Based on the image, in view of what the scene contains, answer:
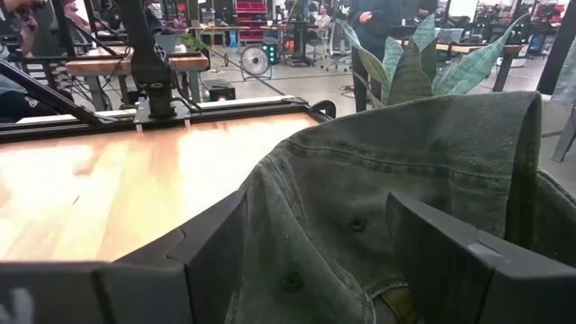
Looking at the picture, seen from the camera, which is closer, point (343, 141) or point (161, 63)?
point (343, 141)

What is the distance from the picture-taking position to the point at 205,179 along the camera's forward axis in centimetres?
47.4

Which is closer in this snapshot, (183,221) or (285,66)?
(183,221)

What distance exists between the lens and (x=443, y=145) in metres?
0.164

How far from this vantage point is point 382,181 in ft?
0.546

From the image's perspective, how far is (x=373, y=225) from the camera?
16.3 centimetres

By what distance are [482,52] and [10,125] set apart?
906 mm

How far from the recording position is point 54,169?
50.0 cm

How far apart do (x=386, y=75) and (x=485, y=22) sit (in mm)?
4038

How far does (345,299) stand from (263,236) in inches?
1.93

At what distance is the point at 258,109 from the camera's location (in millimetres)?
779

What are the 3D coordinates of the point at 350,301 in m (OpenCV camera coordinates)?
(0.030, 0.066, 0.137)

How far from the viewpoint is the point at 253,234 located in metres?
0.146

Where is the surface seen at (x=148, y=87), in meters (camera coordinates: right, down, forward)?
(-0.312, -0.167, 0.652)

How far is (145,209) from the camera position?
401 millimetres

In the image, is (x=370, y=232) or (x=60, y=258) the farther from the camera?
(x=60, y=258)

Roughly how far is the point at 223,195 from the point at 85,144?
14.93 inches

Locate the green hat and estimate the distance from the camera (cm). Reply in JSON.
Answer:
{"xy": [406, 171], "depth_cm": 16.8}
